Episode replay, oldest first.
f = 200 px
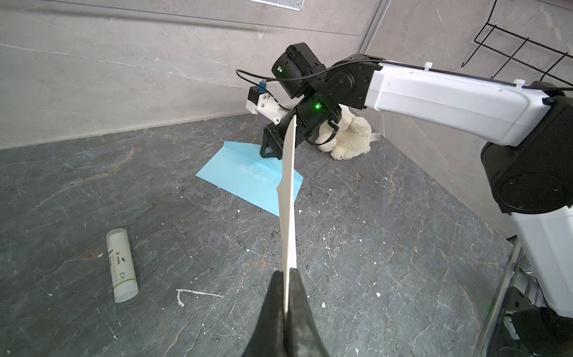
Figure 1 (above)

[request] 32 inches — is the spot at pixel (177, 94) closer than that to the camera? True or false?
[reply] true
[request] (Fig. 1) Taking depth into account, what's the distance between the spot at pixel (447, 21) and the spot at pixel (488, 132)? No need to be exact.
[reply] ~22 inches
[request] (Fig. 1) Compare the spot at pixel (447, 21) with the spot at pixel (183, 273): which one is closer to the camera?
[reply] the spot at pixel (183, 273)
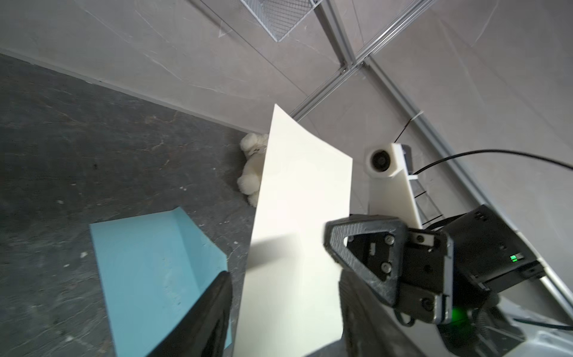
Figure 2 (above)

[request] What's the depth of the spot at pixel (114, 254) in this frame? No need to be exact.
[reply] ~10 inches
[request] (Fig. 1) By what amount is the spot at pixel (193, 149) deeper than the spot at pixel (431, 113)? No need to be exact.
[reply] ~9 inches
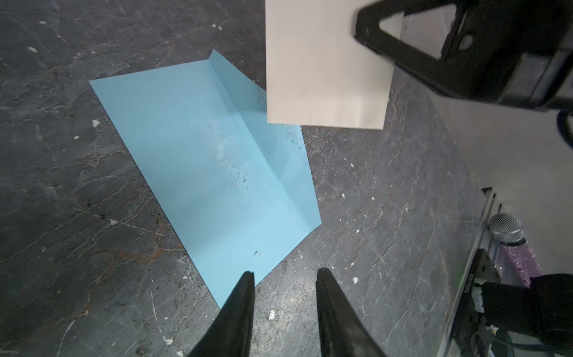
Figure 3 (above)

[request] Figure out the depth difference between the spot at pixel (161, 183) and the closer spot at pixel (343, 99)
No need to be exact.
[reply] ~1 inch
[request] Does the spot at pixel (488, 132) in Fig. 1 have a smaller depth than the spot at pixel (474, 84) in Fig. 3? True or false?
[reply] false
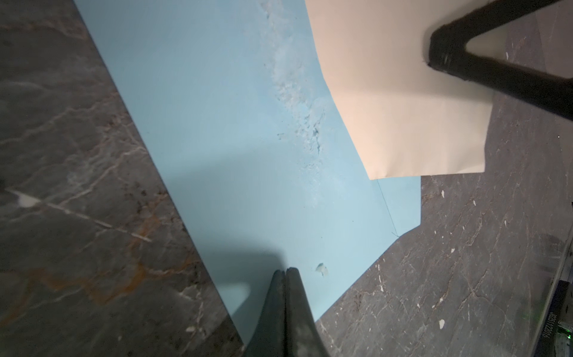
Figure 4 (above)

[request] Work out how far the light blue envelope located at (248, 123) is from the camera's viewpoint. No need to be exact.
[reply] ~4 inches
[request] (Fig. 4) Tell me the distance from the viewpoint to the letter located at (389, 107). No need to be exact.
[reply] ~4 inches
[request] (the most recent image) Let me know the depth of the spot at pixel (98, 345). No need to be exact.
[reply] ~3 inches
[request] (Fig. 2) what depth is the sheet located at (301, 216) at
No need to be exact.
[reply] ~5 inches
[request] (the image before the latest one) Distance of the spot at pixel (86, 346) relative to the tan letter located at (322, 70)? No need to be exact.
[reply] ~9 inches
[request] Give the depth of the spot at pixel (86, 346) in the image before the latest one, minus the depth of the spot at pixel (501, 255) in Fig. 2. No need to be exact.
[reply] -2 inches
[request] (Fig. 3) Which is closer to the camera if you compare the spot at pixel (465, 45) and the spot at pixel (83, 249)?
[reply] the spot at pixel (465, 45)
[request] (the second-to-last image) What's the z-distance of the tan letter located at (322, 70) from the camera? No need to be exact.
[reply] ~6 inches
